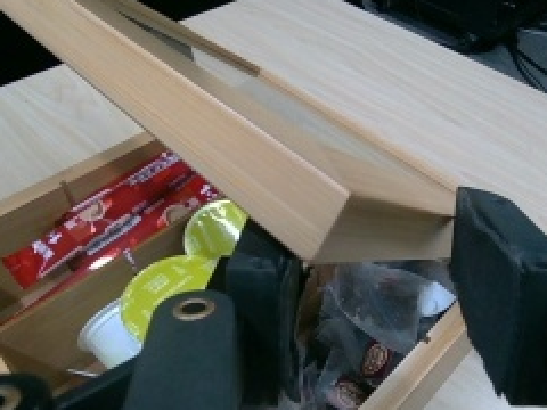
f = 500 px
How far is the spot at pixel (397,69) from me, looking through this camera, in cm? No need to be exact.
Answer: 52 cm.
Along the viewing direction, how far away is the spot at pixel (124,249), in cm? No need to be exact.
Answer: Roughly 27 cm from the viewpoint.
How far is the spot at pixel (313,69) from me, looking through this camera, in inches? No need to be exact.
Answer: Roughly 20 in from the viewpoint.
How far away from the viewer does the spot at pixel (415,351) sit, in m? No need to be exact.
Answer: It's about 0.22 m away.
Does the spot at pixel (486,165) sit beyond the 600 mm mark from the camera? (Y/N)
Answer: N
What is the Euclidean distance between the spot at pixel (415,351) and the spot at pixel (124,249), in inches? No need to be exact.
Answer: Just about 6 in.
